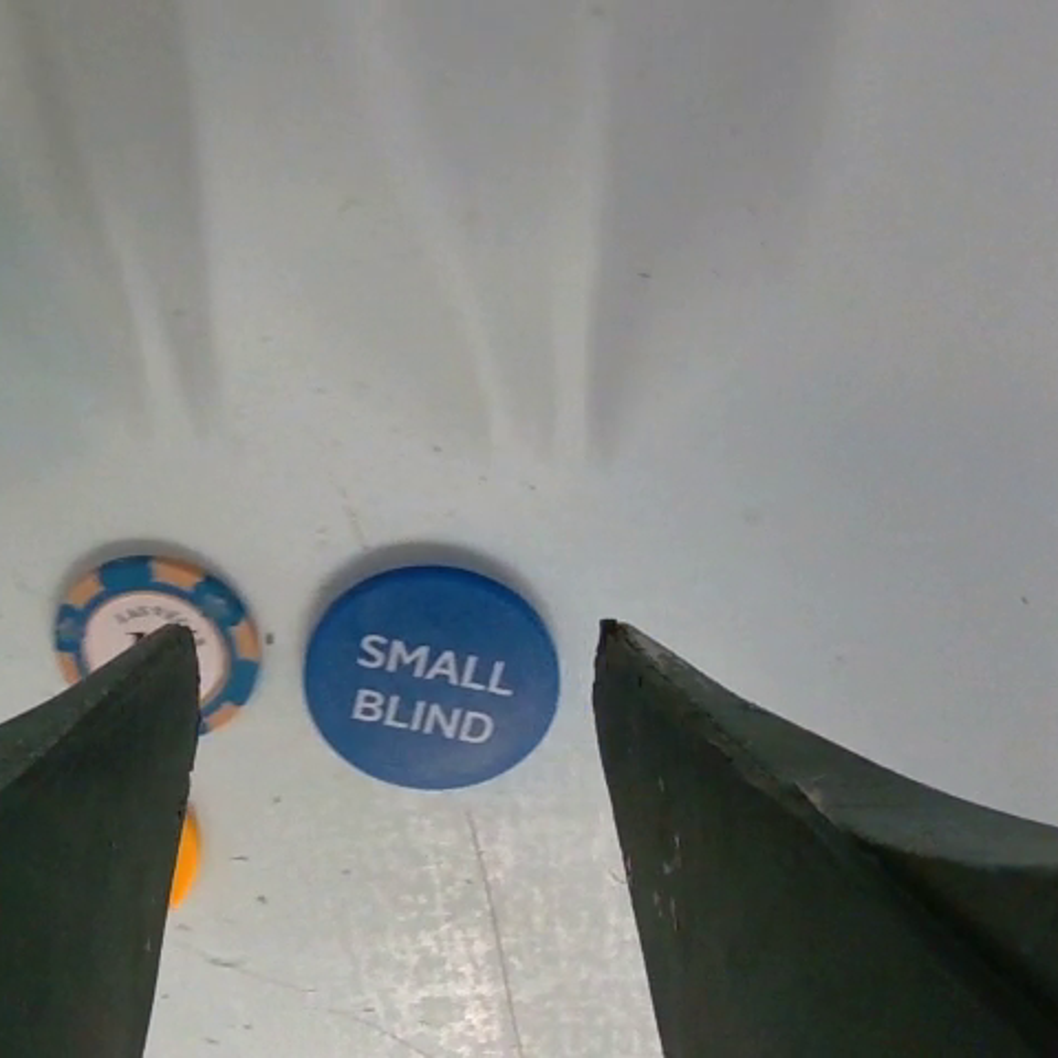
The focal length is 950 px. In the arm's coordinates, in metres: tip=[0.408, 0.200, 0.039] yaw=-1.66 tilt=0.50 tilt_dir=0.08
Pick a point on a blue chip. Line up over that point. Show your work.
Blue chip: pixel (433, 660)
Where the gripper would land: (407, 575)
Error right in the image ≈ 0.005 m
Error up in the image ≈ -0.017 m
Image right, in the arm's axes = (cos(yaw), sin(yaw)) = (cos(-1.66), sin(-1.66)) = (-0.089, -0.996)
Image up, in the arm's axes = (-sin(yaw), cos(yaw)) = (0.996, -0.089)
Move = error right · image right + error up · image up = 0.005 · (-0.089, -0.996) + (-0.017) · (0.996, -0.089) = (-0.017, -0.003) m
Target = tip + move = (0.408, 0.200) + (-0.017, -0.003) = (0.391, 0.197) m
Length of the move = √((-0.017)² + (-0.003)²) = 0.017 m
Lined up before the move (within 0.02 m)? 0.017 < 0.02, so yes
